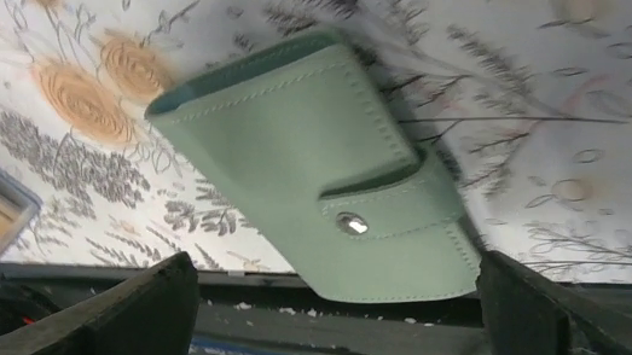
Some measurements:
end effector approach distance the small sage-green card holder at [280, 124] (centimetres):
2.4
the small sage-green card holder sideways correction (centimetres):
1.5 to the left
